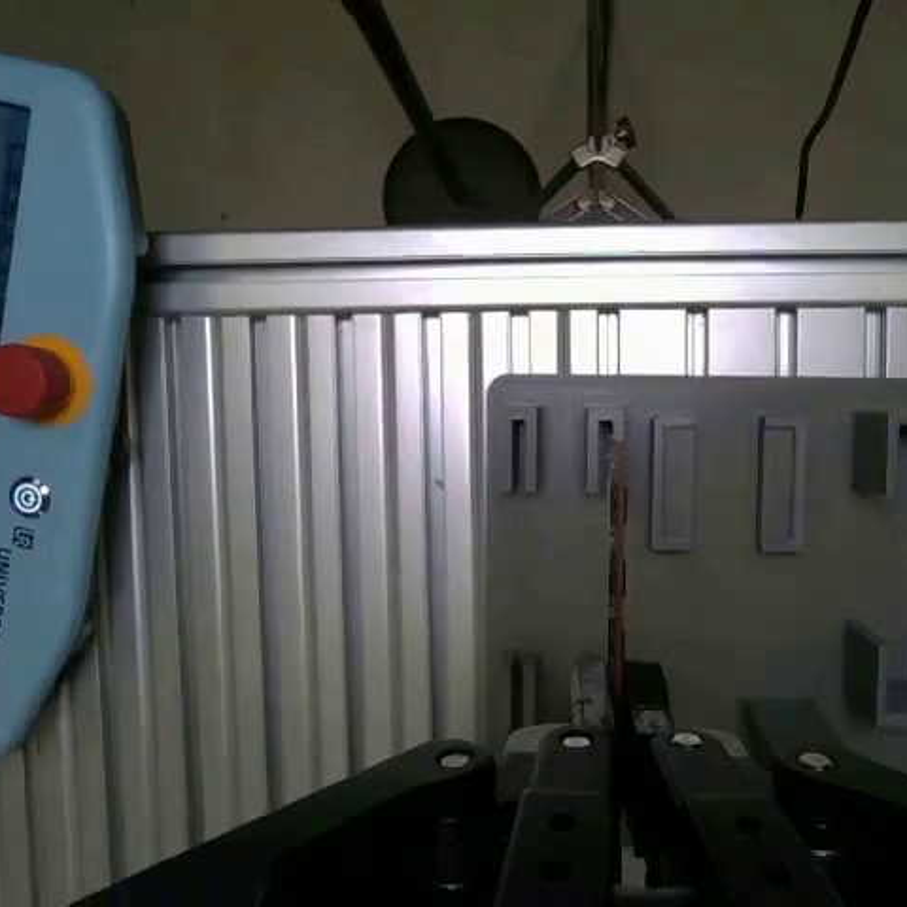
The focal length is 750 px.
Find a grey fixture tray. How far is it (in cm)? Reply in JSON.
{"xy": [724, 605], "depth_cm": 33.1}
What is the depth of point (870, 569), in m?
0.328
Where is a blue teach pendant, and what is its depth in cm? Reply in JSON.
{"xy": [25, 418], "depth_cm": 30.3}
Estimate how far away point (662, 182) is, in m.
1.155
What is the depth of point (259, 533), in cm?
34.6
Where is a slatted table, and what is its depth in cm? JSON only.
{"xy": [329, 569], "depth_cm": 34.4}
